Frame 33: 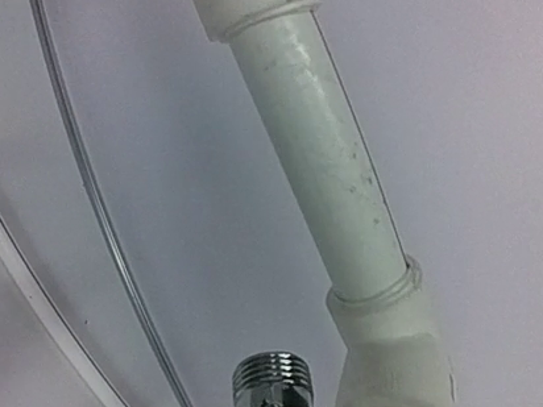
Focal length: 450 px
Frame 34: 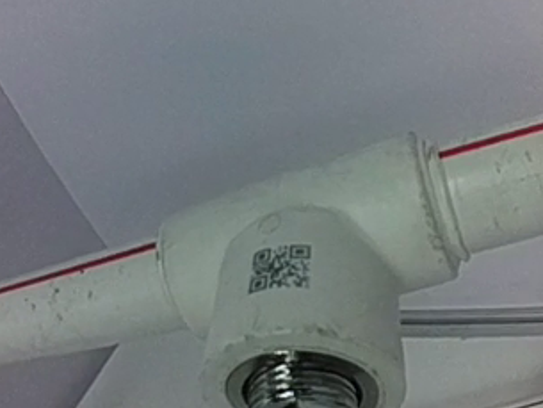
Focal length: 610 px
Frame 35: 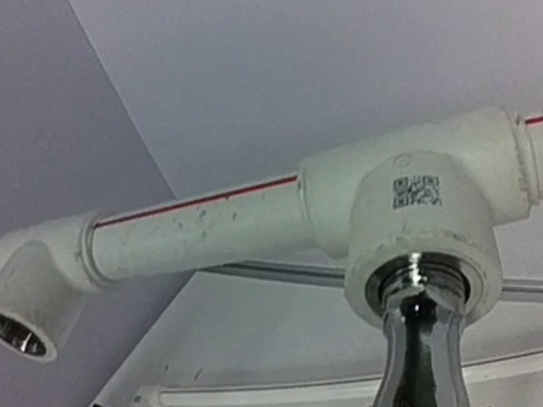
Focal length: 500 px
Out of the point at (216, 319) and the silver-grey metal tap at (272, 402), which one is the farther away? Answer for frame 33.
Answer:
The point at (216, 319)
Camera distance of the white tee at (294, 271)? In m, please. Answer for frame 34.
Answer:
~0.11 meters
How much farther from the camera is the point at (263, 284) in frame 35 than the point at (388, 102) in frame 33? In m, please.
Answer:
0.24 meters
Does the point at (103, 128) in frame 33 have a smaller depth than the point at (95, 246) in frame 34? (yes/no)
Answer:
Yes
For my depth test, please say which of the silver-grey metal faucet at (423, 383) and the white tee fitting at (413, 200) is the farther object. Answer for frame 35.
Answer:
The white tee fitting
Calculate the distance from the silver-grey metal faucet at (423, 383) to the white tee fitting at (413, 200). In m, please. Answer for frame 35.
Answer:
~0.05 meters
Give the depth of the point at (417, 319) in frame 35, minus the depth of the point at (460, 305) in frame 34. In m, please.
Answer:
-0.53 meters
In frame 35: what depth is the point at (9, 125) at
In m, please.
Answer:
~0.62 meters
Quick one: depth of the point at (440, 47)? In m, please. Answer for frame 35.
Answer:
~0.46 meters
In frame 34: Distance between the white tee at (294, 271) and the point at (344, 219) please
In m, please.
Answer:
~0.02 meters
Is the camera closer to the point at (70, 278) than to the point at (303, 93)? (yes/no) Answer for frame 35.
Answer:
Yes
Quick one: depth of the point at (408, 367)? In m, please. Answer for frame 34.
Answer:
~0.58 meters
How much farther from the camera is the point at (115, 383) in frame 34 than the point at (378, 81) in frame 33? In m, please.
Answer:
0.23 meters
